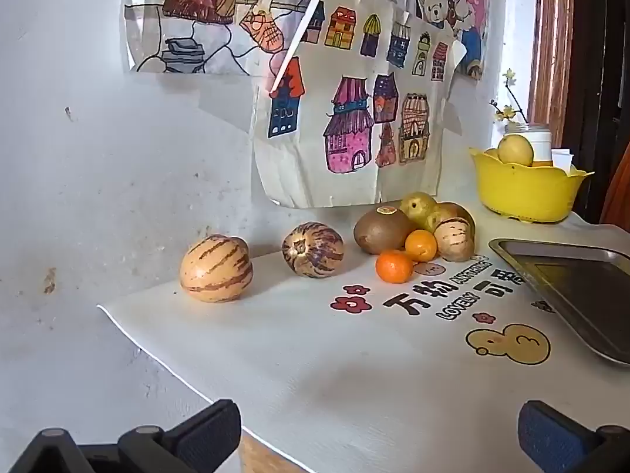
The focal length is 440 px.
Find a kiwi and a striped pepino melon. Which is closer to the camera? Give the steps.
Kiwi: at (383, 228), depth ≈ 43.8 cm
Striped pepino melon: at (216, 263), depth ≈ 29.4 cm
Compare the depths: 29.4 < 43.8
Answer: striped pepino melon
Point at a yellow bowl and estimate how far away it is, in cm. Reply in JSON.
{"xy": [529, 194], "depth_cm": 64.1}
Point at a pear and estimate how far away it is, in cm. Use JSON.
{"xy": [422, 207], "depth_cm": 51.9}
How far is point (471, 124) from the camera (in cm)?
72.3
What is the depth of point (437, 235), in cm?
45.4
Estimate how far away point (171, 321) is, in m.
0.282
